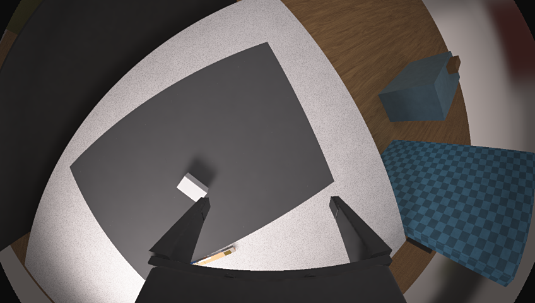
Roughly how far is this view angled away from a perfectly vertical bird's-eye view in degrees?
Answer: roughly 14 degrees
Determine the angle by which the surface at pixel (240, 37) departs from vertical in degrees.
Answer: roughly 90 degrees
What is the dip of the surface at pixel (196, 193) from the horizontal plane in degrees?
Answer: roughly 0 degrees
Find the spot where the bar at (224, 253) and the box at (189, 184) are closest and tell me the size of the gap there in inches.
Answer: roughly 6.2 inches
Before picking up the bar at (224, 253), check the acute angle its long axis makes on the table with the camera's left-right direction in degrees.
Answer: roughly 25 degrees
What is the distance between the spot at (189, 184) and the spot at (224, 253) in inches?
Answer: roughly 8.6 inches
